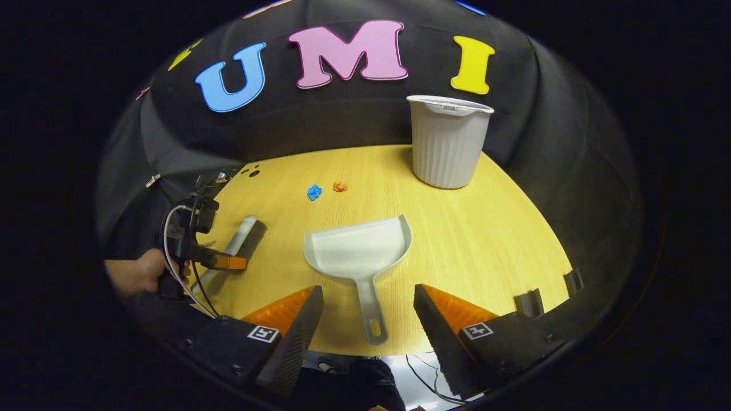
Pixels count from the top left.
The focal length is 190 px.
* **distance camera to the spot at column 422, row 318:** 111 millimetres
* **camera depth of the spot at column 257, row 295:** 273 millimetres
* **the spot at column 382, row 214 distance from viewpoint:** 420 millimetres
